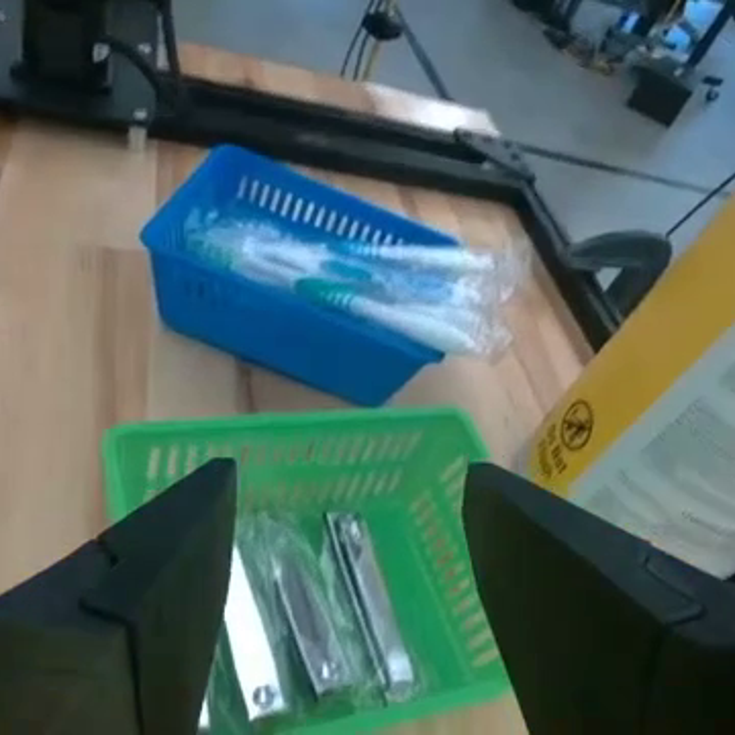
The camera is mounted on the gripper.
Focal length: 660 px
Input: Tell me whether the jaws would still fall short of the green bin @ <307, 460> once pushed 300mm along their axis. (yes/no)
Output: No
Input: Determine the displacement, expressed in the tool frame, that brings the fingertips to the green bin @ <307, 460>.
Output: Left: 8mm / down: 73mm / forward: 143mm
